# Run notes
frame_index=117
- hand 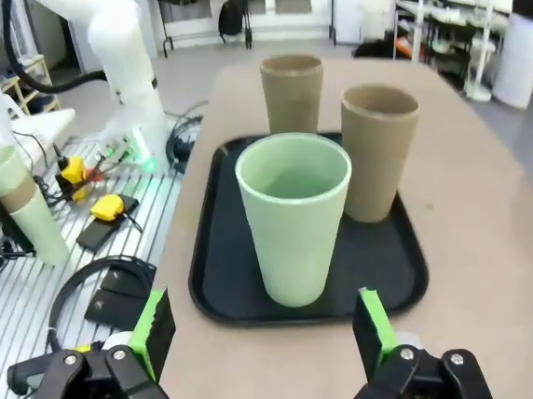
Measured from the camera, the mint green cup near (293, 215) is 229 millimeters away.
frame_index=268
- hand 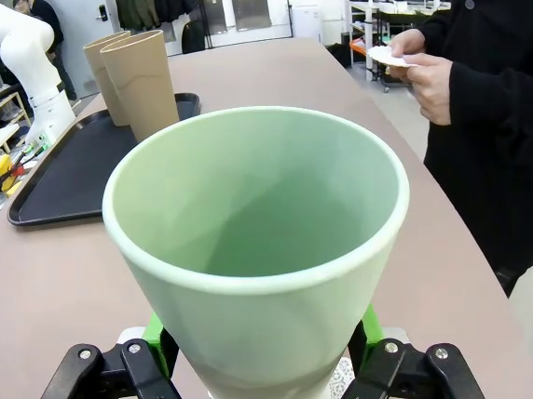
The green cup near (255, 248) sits 149 millimeters from the camera.
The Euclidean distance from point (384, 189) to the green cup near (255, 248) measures 72 millimeters.
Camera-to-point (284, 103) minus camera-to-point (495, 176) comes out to 110 millimeters.
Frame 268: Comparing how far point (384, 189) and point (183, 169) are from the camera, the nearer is point (384, 189).
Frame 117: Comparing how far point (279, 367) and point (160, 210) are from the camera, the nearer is point (279, 367).
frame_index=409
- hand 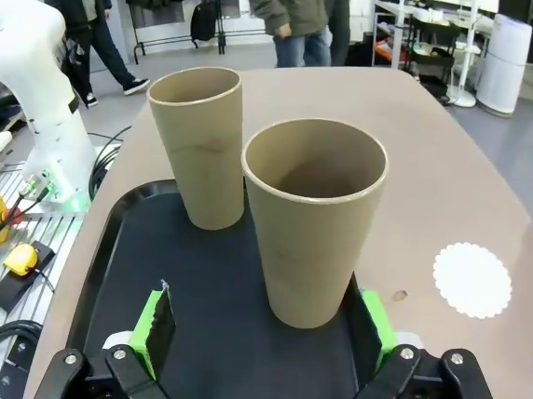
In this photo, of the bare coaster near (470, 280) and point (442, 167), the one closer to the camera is the bare coaster near (470, 280).
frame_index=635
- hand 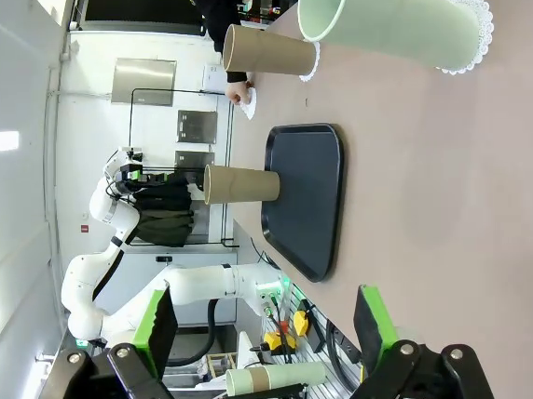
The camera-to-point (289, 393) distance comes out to 728 millimeters.
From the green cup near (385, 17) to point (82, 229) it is 4617 millimeters.
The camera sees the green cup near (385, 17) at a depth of 212 millimeters.
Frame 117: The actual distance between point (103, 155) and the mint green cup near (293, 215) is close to 645 millimeters.
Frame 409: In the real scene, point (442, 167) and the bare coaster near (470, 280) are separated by 197 millimeters, point to point.
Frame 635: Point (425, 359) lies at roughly 92 millimeters from the camera.
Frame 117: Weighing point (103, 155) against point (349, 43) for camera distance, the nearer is point (103, 155).
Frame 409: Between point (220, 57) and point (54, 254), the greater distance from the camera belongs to point (220, 57).
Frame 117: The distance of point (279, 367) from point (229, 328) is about 66 millimeters.
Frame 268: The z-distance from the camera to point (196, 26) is 3531 millimeters.
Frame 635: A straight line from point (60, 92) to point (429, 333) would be 4602 millimeters long.
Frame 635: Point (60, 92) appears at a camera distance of 3631 millimeters.
